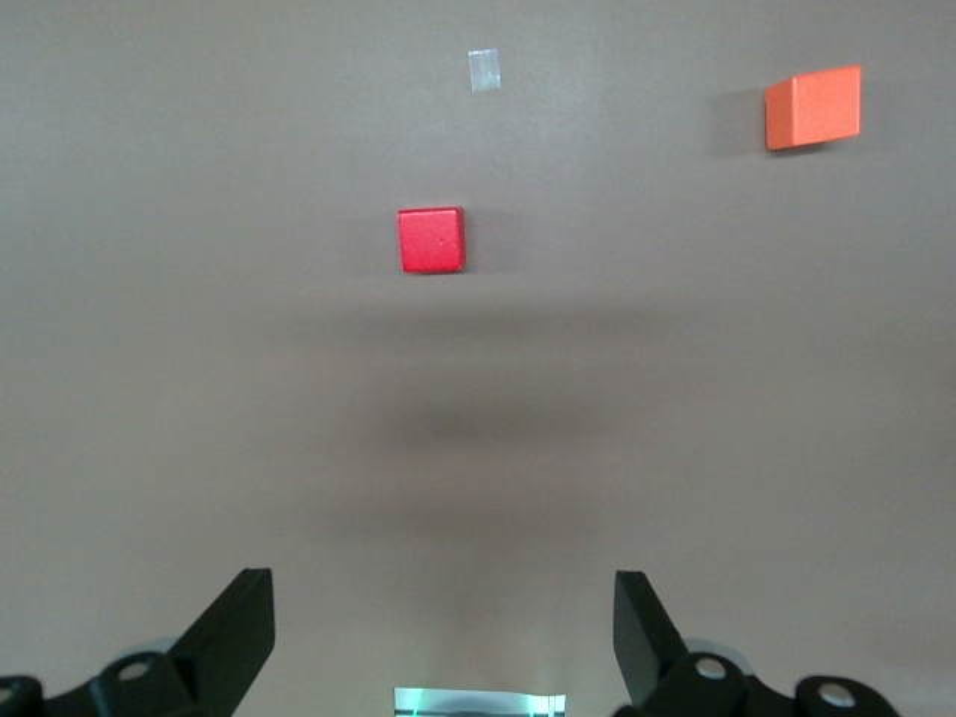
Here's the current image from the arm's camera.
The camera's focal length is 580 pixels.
> Is the red block at pixel (429, 232) too wide to fit between gripper fingers that open to 12cm? Format: JSON
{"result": false}
> Toward which side of the frame must the orange cube at pixel (814, 105) be moved to get to the red block at pixel (429, 232)? Say left or right. Format: JSON
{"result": "left"}
> Tell me if the red block at pixel (429, 232) is up or down from the orange cube at pixel (814, 105) in this photo. Format: JSON
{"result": "down"}
